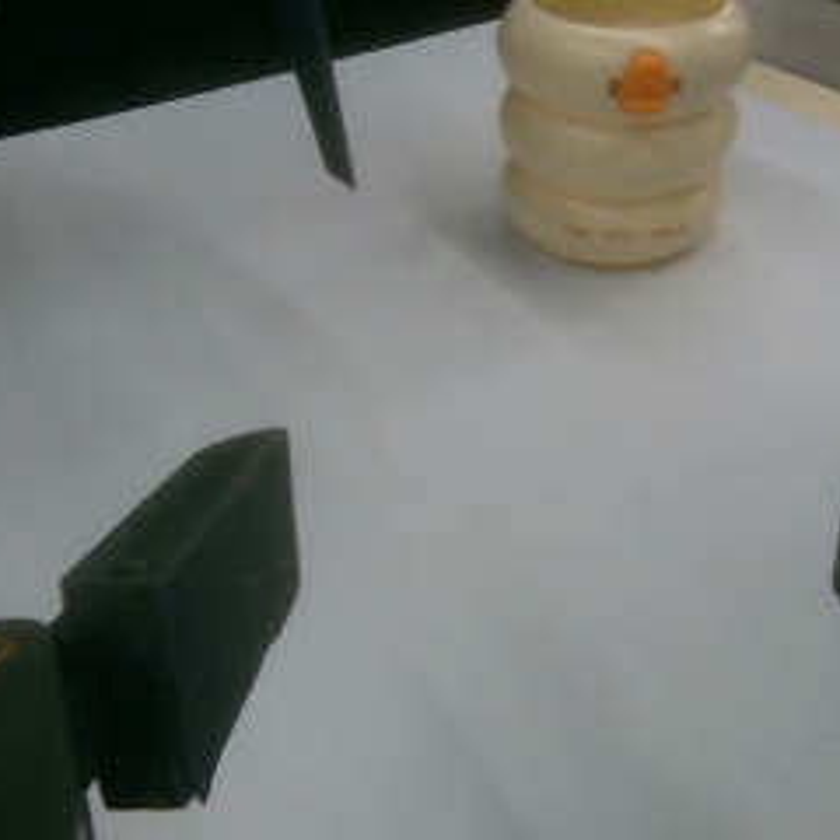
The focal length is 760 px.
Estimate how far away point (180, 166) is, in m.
0.416
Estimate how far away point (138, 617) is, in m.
0.065
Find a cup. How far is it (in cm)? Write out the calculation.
Pixel: (621, 141)
Endpoints: (502, 133), (733, 133)
Size in pixels = 733 − 502 = 231 px
Actual size ≈ 9.6 cm
Depth = focal length × actual size / size in pixels = 760 × 9.6 / 231 = 31.6 cm
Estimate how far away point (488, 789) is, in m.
0.184
